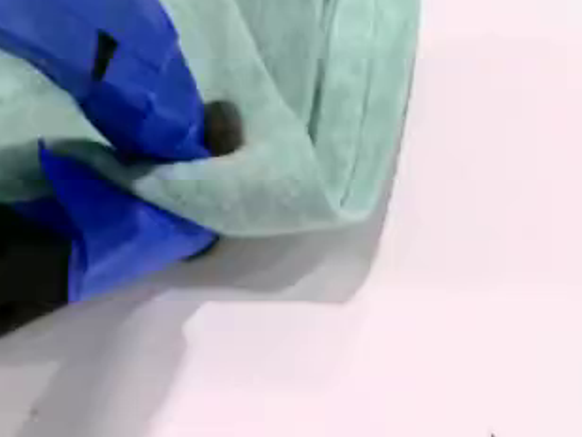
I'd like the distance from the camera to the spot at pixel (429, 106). 17.8 centimetres
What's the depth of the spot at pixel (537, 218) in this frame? 17.1 centimetres
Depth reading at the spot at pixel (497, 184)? 17.3 centimetres
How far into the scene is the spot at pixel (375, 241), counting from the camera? 16.9 centimetres
